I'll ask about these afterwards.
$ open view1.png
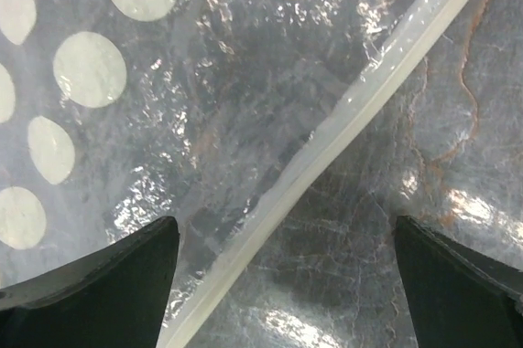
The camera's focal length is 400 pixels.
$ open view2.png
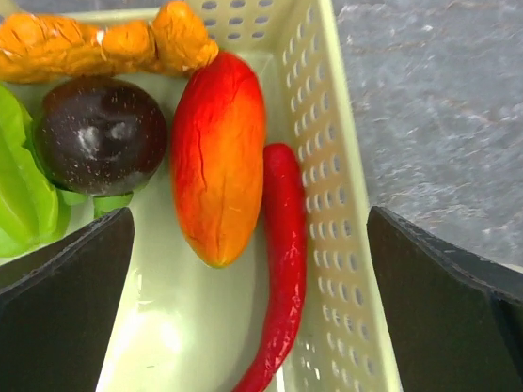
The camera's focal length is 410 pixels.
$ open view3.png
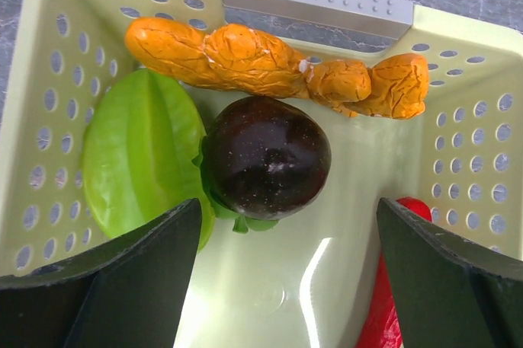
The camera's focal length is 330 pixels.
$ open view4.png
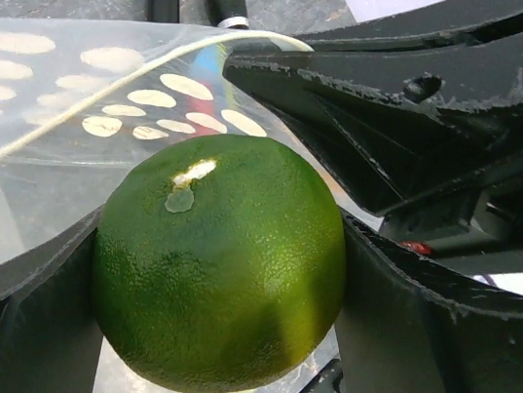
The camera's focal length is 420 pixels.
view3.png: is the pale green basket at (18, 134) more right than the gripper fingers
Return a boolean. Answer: false
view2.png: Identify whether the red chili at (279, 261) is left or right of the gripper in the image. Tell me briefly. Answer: Right!
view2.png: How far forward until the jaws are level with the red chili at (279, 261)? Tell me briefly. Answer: The red chili at (279, 261): 0.7in.
